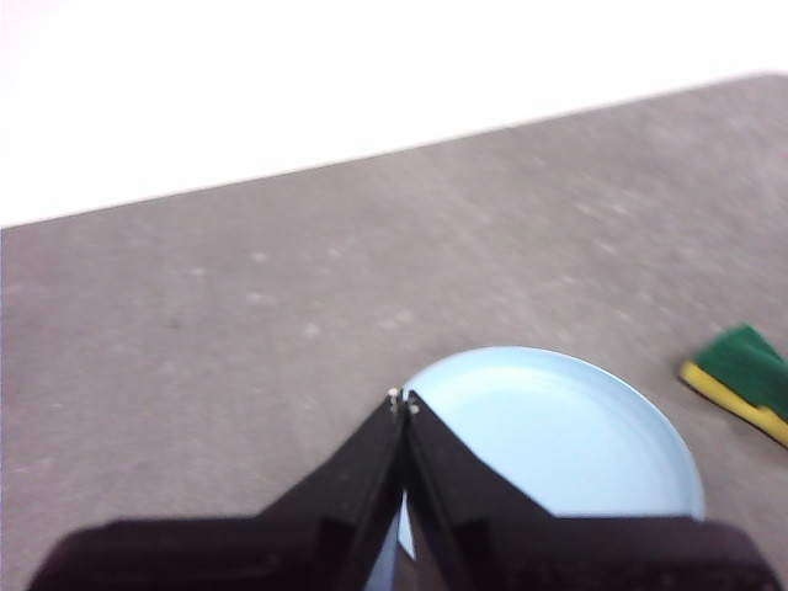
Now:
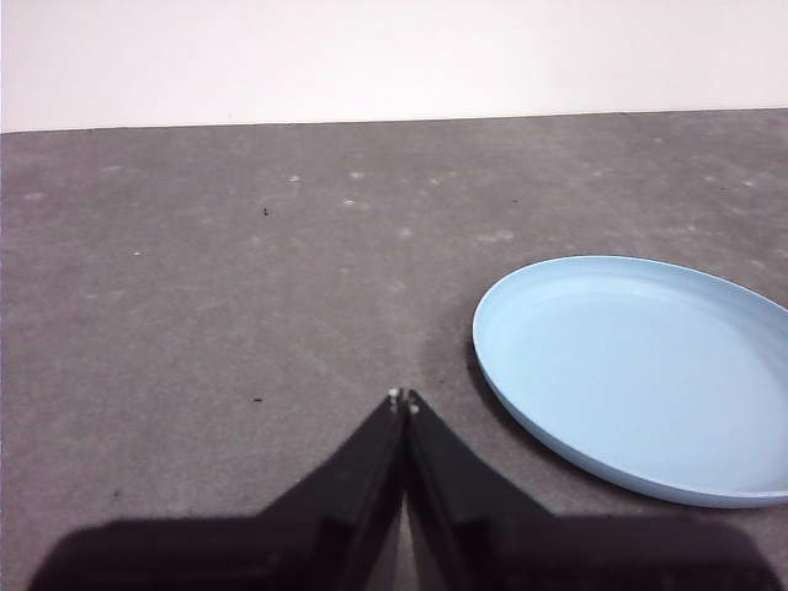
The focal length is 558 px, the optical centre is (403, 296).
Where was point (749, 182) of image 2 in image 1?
[619, 207]
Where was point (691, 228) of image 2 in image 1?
[566, 279]
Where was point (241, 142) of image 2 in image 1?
[140, 227]
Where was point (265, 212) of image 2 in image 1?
[175, 324]
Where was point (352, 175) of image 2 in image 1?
[255, 257]
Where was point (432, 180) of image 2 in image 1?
[333, 251]
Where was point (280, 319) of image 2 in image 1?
[204, 467]
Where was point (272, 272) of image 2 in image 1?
[191, 407]
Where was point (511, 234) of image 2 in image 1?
[409, 314]
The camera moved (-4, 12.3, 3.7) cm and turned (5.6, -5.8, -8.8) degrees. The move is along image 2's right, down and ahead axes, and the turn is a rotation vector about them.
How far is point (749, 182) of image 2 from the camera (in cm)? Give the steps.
Same point in image 1: (619, 207)
Lens distortion: small
Corrected for the turn = (619, 207) rotated by (-5.6, 5.8, 8.8) degrees = (692, 299)
Shift in y = 299 - 182 = 117 px
Pixels from centre = 299 - 296 = 3 px
Depth = (focal length * move down - pixels from centre * move ahead) / shift = (558 * 12.3 - 3 * 3.7) / 117 = (6863.4 - 11.1) / 117 = 6852.3 / 117 = 58.6 cm
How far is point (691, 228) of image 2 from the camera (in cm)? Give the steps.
Same point in image 1: (566, 279)
Lens distortion: small
Corrected for the turn = (566, 279) rotated by (-5.6, 5.8, 8.8) degrees = (626, 364)
Shift in y = 364 - 228 = 136 px
Pixels from centre = 364 - 296 = 68 px
Depth = (focal length * move down - pixels from centre * move ahead) / shift = (558 * 12.3 - 68 * 3.7) / 136 = (6863.4 - 251.6) / 136 = 6611.8 / 136 = 48.6 cm
